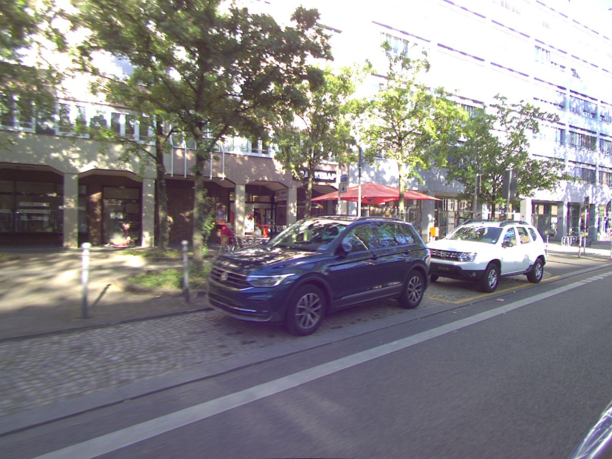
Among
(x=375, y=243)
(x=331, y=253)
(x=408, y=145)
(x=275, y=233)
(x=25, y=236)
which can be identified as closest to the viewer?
(x=331, y=253)

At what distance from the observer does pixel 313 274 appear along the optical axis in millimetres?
5207

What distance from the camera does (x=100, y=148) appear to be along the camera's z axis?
47.1ft

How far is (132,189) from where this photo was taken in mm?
24903

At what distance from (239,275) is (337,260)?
1.45 metres

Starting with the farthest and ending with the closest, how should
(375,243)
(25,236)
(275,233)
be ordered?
(25,236) → (275,233) → (375,243)

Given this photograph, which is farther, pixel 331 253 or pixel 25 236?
pixel 25 236

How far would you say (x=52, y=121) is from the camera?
1084cm

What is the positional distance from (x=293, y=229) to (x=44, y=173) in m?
16.9

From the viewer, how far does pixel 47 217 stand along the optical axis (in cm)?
1884

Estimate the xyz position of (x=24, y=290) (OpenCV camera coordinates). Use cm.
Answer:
(-537, 112, 729)

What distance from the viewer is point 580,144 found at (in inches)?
1453

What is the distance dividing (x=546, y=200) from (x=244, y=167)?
108 ft

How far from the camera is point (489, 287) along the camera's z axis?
8731mm

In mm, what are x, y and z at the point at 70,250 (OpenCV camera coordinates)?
(-9626, 828, 15610)

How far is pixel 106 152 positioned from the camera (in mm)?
17295

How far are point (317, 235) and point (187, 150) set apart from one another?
44.8ft

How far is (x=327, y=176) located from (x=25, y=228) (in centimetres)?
1589

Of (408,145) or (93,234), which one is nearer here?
(408,145)

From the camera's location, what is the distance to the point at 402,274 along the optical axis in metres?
6.59

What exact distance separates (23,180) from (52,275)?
11.6 meters

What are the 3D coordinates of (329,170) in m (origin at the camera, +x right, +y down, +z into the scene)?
(1.45, -3.45, 22.88)

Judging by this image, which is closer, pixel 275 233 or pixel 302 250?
pixel 302 250
